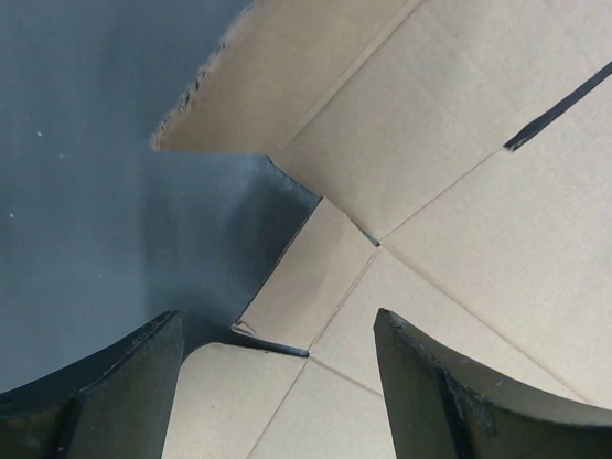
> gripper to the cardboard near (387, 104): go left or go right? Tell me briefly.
Right, as far as I can tell.
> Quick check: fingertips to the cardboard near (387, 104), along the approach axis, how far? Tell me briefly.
Something like 6.5 cm.
